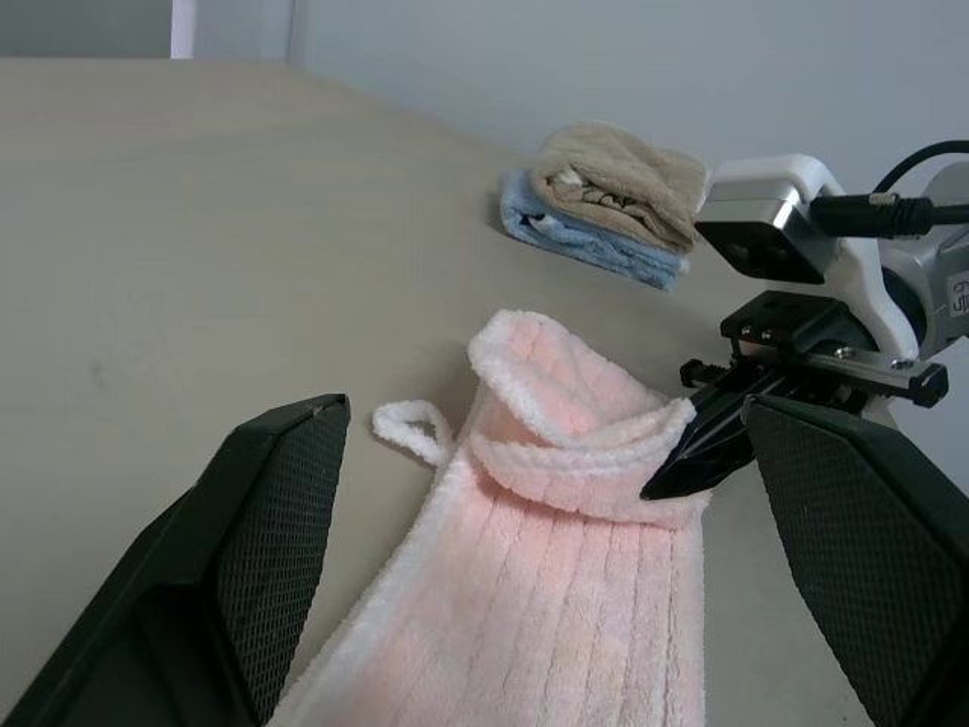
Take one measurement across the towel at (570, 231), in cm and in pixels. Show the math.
Real span ≈ 14.8 cm
Endpoints: (502, 195), (672, 285)
Span in pixels = √((672 - 502)² + (285 - 195)²) = 192 px
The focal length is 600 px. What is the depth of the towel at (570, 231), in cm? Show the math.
Depth = focal length · real span / span in pixels = 600 · 14.8 / 192 = 46.2 cm
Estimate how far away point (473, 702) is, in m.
0.16
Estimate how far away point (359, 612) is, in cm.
17.4
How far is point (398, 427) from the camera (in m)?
0.24
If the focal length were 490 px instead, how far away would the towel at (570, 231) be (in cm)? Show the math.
Depth = focal length · real span / span in pixels = 490 · 14.8 / 192 = 37.8 cm
